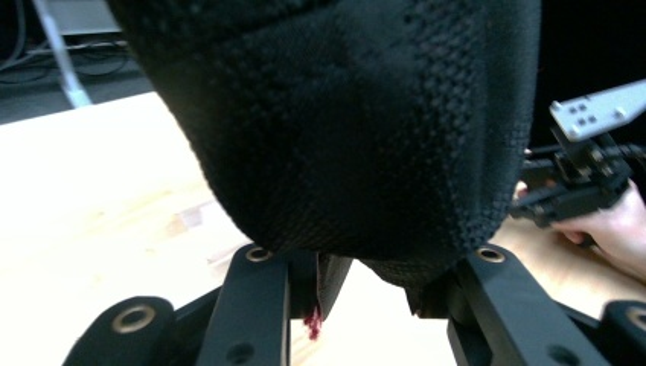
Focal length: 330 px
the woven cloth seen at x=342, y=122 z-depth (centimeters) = 4.6
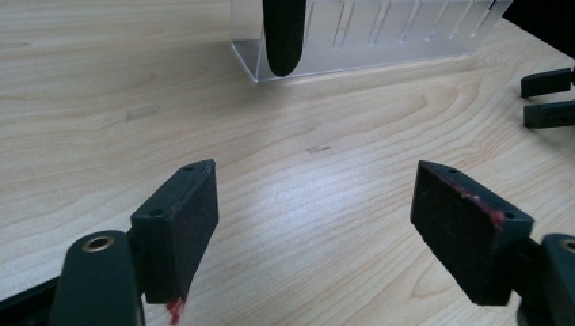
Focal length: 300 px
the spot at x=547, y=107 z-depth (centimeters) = 32.2
